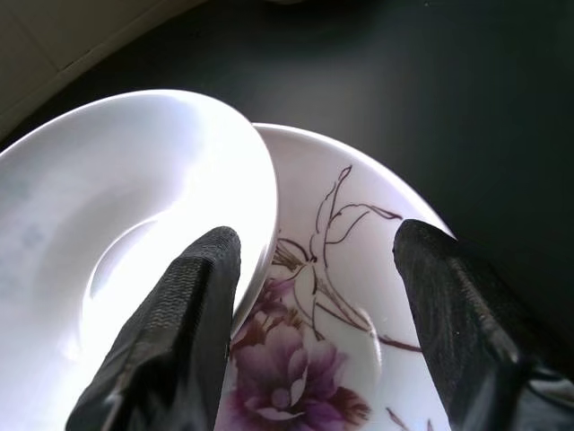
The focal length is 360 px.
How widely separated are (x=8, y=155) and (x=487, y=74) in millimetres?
230

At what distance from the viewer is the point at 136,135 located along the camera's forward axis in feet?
0.497

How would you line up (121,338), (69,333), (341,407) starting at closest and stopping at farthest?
(121,338)
(341,407)
(69,333)

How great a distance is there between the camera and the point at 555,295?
12.7cm

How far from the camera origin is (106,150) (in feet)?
0.501

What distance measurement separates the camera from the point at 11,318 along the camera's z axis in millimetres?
135

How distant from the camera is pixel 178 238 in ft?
0.510

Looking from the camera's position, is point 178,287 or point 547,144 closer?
point 178,287

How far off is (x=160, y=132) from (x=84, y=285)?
0.073 meters

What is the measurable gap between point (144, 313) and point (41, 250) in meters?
0.114

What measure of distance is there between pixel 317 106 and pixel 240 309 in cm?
15.0

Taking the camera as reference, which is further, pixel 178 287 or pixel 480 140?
pixel 480 140

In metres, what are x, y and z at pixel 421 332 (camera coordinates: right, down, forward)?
(0.032, 0.029, 0.086)

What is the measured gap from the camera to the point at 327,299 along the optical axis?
136mm

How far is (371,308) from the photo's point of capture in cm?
12.8

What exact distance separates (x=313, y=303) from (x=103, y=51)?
33.4cm

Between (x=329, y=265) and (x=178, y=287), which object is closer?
(x=178, y=287)

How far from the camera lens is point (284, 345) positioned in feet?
0.431

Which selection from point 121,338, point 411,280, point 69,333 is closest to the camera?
point 121,338

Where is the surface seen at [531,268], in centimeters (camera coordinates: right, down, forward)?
(9.0, 2.1, 13.4)

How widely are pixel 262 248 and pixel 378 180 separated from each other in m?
0.056

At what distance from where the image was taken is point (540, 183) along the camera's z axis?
15.2 centimetres

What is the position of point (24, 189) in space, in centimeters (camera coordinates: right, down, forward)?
(-10.6, -0.9, 14.6)
